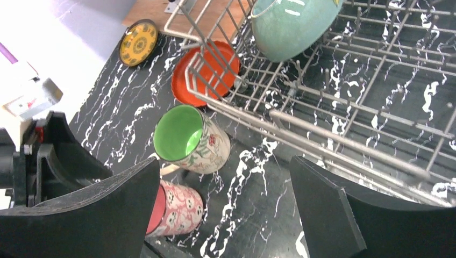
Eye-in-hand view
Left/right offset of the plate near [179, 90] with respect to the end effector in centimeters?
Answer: 11.0 centimeters to the left
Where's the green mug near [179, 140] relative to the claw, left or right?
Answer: Left
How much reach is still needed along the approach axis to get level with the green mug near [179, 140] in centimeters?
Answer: About 19.4 centimeters
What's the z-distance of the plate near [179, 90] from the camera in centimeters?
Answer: About 56.0 centimeters
